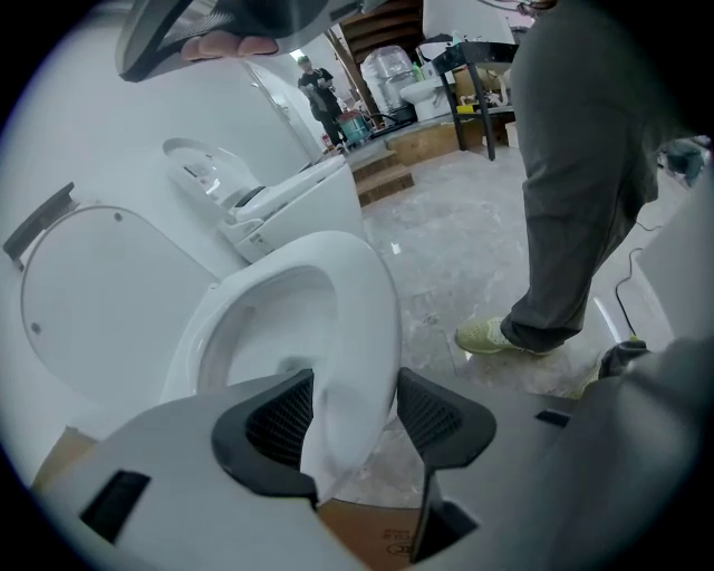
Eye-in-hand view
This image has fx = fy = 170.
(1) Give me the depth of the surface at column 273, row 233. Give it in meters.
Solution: 0.622m
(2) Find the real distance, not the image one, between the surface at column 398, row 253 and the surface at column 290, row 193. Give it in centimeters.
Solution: 50.6cm
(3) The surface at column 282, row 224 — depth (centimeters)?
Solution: 60.5cm
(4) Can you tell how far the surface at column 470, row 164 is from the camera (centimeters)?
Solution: 94.3cm
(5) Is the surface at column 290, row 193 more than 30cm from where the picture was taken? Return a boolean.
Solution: true
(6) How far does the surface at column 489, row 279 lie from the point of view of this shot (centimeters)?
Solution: 47.1cm
